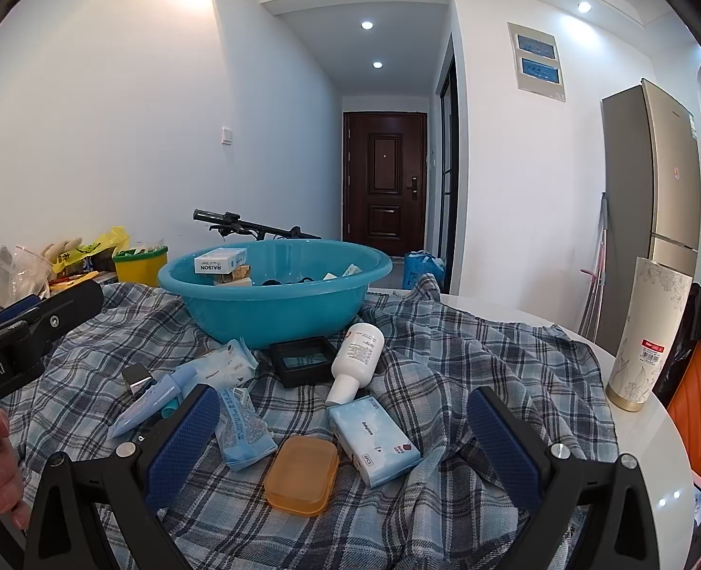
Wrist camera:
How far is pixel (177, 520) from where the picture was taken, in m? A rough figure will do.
0.12 metres
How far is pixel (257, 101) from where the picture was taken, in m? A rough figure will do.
1.54 metres
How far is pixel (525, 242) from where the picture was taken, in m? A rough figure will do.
1.44 metres
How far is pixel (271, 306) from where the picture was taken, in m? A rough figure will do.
0.30 metres
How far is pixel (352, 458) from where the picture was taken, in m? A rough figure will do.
0.18 metres
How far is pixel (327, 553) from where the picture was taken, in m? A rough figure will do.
0.11 metres
